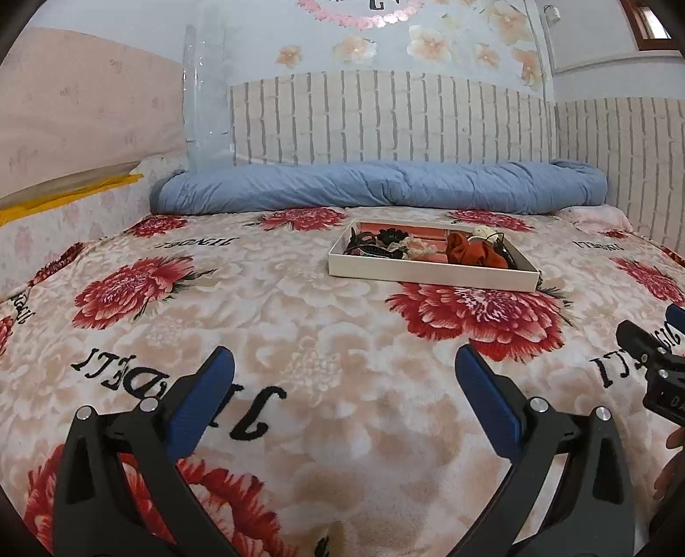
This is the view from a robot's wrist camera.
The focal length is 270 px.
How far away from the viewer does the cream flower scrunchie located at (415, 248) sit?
43.1 cm
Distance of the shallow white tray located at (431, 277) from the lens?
37.0 cm
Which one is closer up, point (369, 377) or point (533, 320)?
point (369, 377)
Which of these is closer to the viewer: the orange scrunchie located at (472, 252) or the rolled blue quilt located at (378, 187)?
the orange scrunchie
